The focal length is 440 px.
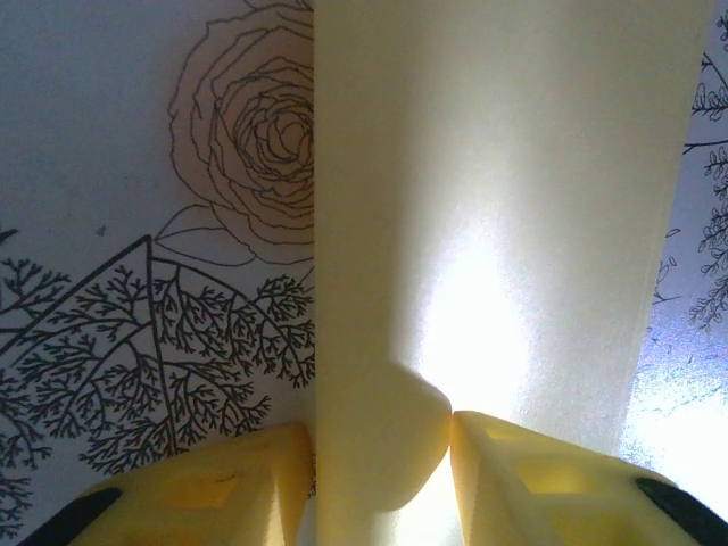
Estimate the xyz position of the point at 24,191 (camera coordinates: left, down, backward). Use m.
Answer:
(0.050, -0.012, -0.063)

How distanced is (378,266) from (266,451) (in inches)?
1.50

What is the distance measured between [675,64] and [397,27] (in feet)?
0.22

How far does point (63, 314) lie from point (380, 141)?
0.06m

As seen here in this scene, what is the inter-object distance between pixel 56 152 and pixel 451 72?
0.214 feet

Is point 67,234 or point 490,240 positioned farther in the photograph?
point 490,240

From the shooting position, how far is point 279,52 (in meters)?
0.07

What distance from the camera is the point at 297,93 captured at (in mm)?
72

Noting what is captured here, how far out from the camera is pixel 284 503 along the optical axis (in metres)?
0.08

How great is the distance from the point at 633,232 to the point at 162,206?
0.342 ft

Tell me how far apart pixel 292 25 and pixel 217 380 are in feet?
0.20

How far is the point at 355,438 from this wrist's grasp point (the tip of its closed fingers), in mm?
5

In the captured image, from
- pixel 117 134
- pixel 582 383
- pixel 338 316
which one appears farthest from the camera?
pixel 582 383

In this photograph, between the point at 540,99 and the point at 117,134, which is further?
the point at 540,99

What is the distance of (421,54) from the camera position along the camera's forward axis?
7.7 cm

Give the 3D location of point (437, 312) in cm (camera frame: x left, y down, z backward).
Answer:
(-1.4, 0.8, -9.0)

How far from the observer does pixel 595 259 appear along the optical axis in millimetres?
105

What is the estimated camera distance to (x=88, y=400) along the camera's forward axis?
0.07m

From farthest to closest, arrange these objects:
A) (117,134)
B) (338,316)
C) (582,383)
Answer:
(582,383) → (338,316) → (117,134)

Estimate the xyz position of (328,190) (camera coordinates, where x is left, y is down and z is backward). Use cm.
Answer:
(0.7, -1.5, -7.9)

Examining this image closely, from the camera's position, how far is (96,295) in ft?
0.23

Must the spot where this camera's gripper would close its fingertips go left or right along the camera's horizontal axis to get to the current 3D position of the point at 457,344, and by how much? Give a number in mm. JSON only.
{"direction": "right", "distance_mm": 17}

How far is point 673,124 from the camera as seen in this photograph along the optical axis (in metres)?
0.10

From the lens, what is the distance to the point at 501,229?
0.09 metres

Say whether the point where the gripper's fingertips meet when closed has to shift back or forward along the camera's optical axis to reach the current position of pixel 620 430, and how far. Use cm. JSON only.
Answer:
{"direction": "forward", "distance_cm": 3.3}

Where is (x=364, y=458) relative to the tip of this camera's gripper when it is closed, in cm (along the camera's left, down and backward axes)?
(0.3, 0.6, -0.2)

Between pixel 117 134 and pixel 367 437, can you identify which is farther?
pixel 367 437
